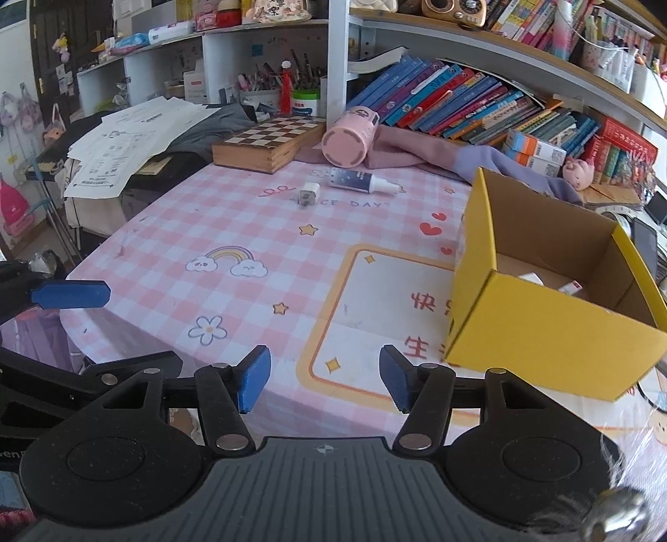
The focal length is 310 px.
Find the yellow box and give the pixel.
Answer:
(550, 317)

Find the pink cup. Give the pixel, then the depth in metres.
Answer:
(348, 138), 0.517 metres

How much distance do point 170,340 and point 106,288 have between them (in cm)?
12.2

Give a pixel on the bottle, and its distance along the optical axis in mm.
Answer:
(359,181), 483 mm

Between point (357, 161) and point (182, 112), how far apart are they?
0.484m

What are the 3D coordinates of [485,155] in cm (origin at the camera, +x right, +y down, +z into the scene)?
(33.1, -24.6, 53.5)

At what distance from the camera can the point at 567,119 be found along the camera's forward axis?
491 millimetres

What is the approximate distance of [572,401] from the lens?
224 mm

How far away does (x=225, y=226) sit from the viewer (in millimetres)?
419

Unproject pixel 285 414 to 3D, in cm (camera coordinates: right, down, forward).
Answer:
(-3.3, 12.2, 25.6)

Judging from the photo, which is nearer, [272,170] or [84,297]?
[84,297]

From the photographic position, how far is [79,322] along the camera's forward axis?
1.246 feet

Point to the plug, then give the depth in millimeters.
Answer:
(309, 196), 449 millimeters

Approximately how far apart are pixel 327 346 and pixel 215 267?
0.554 feet

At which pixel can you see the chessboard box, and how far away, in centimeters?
(269, 142), 54.1 centimeters

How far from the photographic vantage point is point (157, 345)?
0.932 feet

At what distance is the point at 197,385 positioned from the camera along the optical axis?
8.3cm

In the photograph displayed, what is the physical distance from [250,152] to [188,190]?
0.437 ft

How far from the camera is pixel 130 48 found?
69.4 cm

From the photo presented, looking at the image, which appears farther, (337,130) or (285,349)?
(337,130)

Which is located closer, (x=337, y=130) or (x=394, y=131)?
(x=337, y=130)

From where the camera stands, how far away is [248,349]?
0.277 metres
